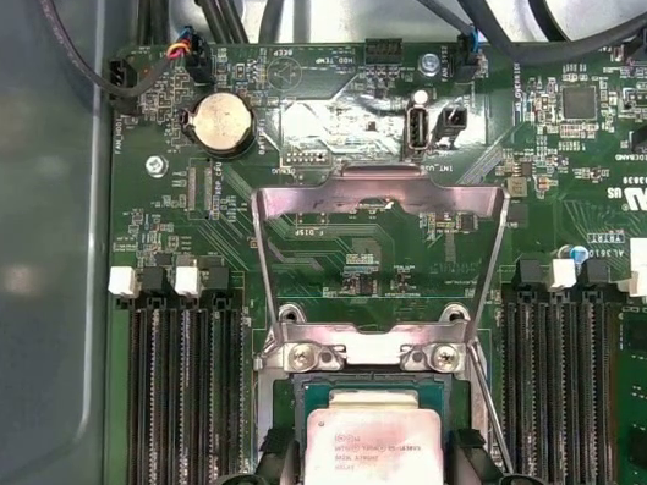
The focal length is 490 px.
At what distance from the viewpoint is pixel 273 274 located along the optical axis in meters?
0.165

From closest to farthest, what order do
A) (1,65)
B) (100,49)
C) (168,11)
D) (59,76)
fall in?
(1,65) → (59,76) → (100,49) → (168,11)

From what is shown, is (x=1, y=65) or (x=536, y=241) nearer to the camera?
(x=1, y=65)

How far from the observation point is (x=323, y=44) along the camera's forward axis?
0.172m

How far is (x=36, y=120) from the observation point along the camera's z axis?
5.36 inches

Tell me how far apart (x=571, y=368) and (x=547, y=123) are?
0.083 metres

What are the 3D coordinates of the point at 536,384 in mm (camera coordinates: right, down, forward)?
(70, 46, 154)

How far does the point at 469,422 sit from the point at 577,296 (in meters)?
0.054

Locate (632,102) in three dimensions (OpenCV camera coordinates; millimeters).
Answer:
(107, -49, 164)

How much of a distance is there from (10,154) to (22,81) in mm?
20

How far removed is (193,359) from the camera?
161 mm

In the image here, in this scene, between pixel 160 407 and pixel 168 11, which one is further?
pixel 168 11

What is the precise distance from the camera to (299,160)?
168 mm

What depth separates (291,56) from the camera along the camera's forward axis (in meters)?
0.172

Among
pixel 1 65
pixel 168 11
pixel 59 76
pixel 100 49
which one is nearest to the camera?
pixel 1 65

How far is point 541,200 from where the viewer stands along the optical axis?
0.162 m

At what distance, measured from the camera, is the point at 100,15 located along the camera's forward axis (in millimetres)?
169

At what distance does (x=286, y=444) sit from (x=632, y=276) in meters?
0.114

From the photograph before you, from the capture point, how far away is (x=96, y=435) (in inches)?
6.28

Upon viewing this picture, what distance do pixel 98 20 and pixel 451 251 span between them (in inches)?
5.62

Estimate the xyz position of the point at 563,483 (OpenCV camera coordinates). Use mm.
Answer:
(78, 78, 150)

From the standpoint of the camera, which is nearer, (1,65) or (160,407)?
(1,65)

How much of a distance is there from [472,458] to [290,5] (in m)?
0.170
